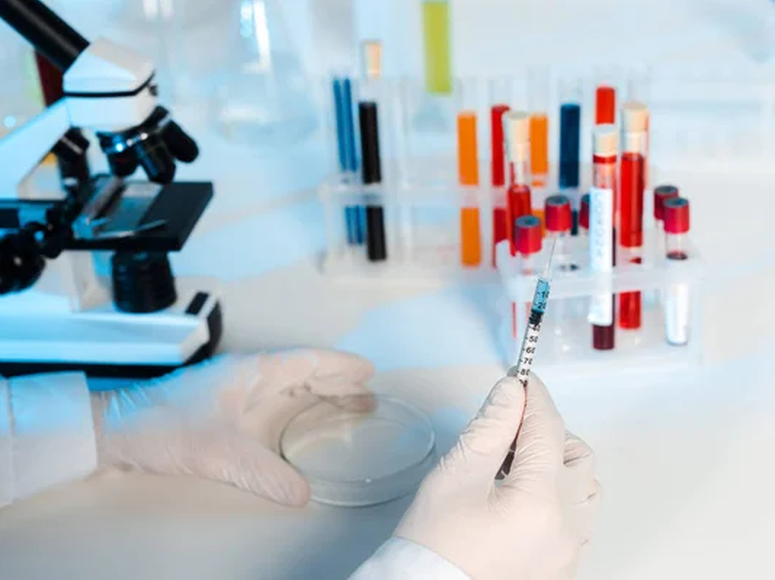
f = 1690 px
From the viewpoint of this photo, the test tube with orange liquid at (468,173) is 118.2 centimeters away.
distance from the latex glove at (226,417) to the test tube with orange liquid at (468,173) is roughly 27.2 centimeters
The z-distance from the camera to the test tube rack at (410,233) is 124.1 centimeters.
